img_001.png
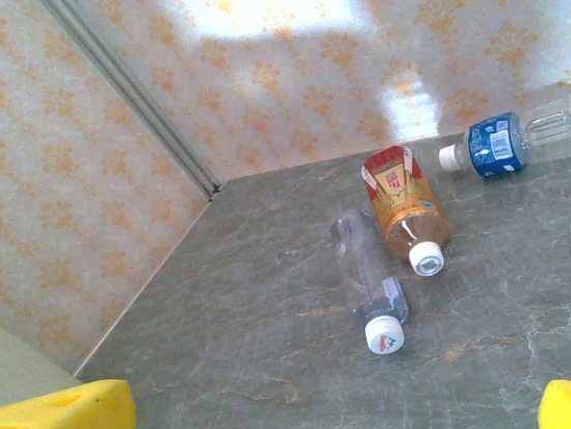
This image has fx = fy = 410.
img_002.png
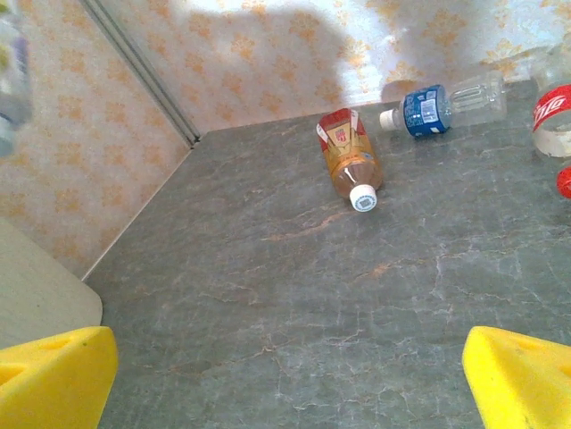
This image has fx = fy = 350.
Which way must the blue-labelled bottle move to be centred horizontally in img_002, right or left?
left
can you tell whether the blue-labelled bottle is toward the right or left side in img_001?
right
